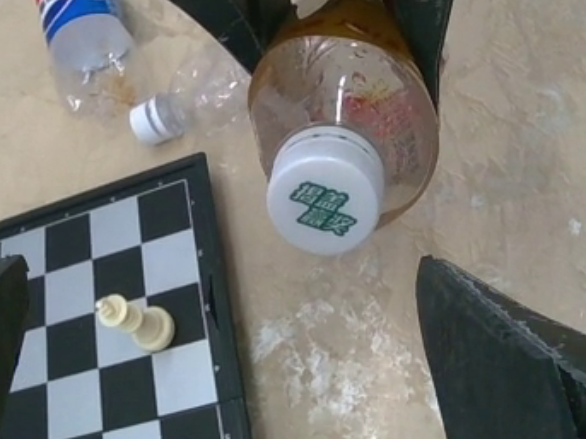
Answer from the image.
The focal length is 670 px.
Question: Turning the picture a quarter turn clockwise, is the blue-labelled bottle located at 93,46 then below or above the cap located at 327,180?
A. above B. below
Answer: A.

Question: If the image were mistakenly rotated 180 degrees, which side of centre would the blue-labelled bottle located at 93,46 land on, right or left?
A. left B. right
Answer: B.

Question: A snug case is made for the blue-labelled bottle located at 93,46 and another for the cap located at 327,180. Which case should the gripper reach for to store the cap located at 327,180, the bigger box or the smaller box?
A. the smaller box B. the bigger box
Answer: A.

